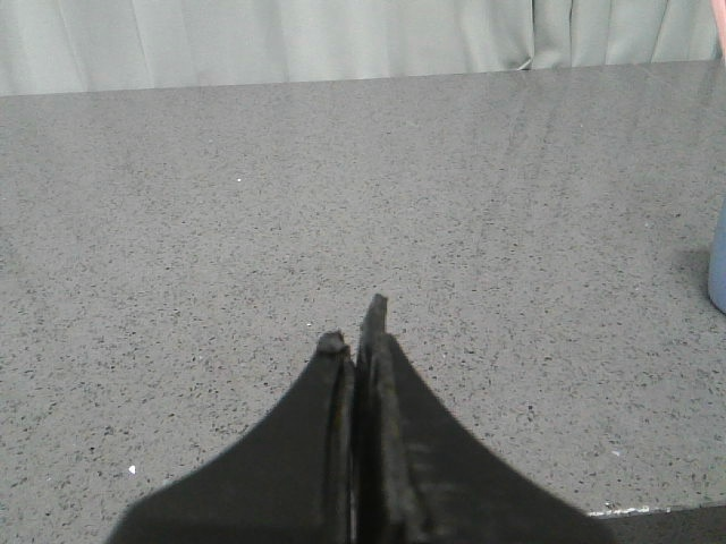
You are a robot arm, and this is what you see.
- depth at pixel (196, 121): 67.4 centimeters.
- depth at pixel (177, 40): 74.1 centimeters.
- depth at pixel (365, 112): 68.6 centimeters.
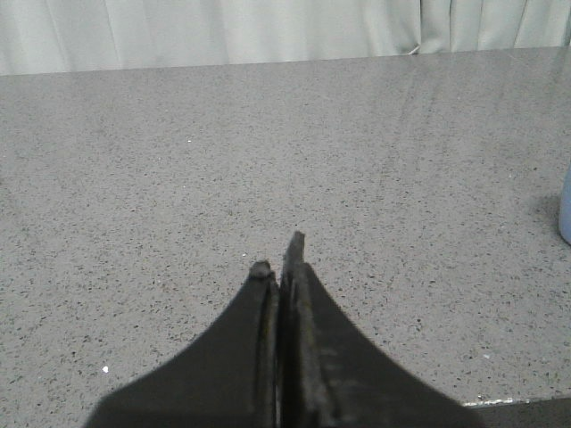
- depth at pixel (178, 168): 49.6 centimeters.
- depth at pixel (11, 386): 28.3 centimeters.
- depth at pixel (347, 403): 6.0 centimeters.
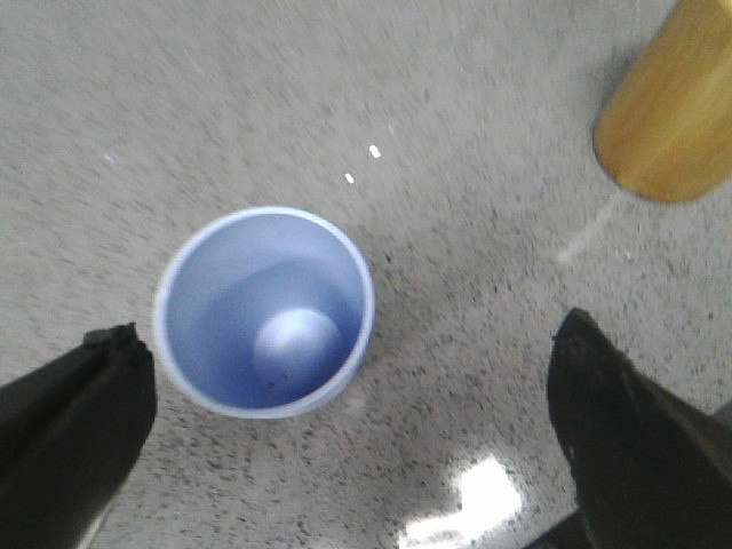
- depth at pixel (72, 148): 34.7 centimeters.
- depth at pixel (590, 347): 8.9 centimeters.
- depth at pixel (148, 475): 28.0 centimeters.
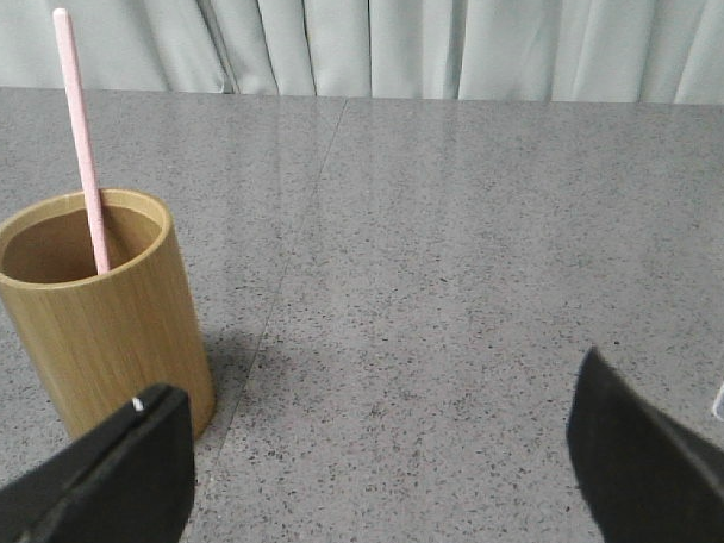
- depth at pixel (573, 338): 39.3 centimeters.
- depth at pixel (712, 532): 7.1 centimeters.
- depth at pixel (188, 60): 74.1 centimeters.
